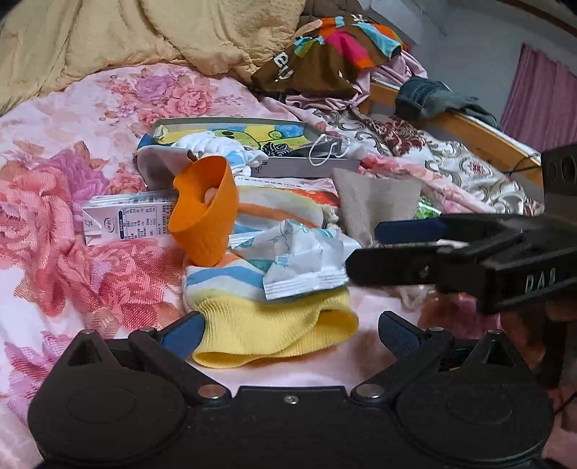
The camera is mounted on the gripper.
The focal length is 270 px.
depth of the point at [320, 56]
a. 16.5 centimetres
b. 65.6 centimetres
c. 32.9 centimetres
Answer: b
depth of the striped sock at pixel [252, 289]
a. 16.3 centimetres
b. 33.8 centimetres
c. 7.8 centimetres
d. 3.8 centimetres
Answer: a
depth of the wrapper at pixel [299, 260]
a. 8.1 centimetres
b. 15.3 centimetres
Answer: b
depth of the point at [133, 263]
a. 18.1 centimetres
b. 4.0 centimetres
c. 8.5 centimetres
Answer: a
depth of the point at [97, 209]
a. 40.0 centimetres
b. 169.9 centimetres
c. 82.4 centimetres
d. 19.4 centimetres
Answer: d
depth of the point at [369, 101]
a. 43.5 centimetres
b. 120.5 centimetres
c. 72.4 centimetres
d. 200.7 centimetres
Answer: c
